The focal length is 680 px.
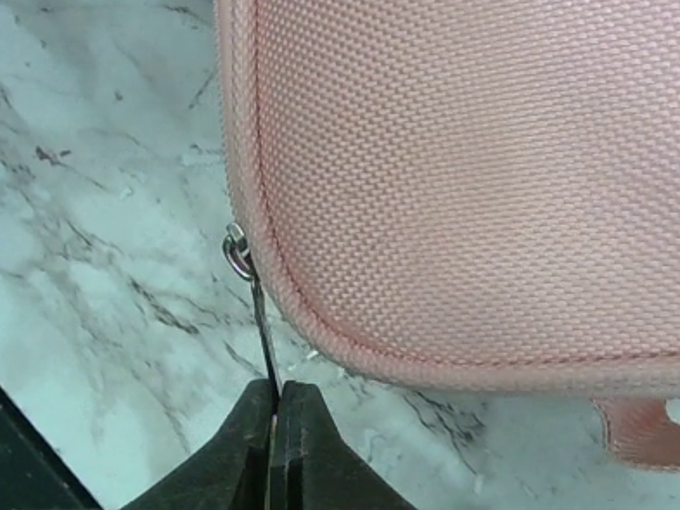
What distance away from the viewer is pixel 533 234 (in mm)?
106

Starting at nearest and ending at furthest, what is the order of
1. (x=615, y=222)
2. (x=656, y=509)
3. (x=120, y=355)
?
(x=615, y=222), (x=656, y=509), (x=120, y=355)

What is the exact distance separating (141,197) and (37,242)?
0.044m

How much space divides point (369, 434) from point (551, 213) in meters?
0.124

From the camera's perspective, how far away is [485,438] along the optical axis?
0.202 meters

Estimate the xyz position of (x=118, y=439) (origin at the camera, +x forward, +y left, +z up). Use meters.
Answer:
(0.230, 0.077, -0.064)

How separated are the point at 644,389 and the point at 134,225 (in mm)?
177

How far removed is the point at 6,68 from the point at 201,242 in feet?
0.328

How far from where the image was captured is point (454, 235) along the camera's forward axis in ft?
0.353

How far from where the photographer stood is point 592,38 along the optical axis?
0.106 m

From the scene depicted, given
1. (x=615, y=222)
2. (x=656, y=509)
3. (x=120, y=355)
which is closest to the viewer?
(x=615, y=222)

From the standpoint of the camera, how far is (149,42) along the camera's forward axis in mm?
233

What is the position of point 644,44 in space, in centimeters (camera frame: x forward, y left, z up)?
(10.4, -4.5, 3.1)

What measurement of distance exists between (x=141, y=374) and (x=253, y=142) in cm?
14.0

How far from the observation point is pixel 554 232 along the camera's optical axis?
10.5 centimetres

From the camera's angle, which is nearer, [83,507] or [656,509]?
[656,509]

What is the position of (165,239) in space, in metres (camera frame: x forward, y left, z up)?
(0.229, 0.059, 0.005)

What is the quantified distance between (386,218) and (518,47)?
3.3cm

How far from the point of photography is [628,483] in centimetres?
19.2

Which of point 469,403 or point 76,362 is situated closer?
point 469,403

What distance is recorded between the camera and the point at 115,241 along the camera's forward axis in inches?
9.17

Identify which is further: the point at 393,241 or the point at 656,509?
the point at 656,509

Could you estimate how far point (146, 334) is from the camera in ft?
0.751
